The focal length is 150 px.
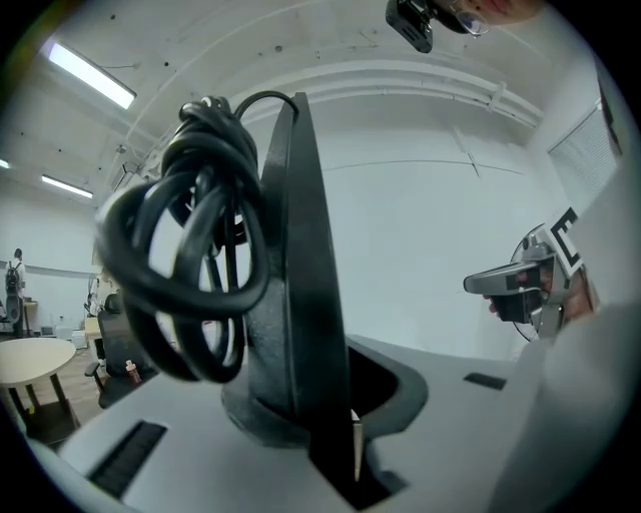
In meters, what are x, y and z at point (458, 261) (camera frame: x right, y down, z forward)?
(0.998, 0.029, 0.872)

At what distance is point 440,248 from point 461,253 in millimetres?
182

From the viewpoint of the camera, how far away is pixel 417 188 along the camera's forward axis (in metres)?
1.002

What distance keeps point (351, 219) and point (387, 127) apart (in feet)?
3.426

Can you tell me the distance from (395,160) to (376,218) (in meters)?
0.570

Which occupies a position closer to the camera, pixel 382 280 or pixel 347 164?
pixel 382 280

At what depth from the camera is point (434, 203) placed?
95.9 centimetres

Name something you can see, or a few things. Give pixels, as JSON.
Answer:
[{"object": "coiled cable", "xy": [190, 270]}]

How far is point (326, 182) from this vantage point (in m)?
1.181

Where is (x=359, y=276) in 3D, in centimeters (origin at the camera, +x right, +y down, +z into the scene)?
(27.1, 13.4, 103.8)

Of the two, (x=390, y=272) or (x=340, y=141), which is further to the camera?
(x=340, y=141)

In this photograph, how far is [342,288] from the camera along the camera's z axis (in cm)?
105.5

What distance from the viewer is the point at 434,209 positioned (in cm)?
95.6

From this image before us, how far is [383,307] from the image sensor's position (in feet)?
3.184

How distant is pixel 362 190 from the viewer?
1.103m

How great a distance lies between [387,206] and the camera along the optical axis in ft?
3.432

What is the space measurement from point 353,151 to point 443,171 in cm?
79.6
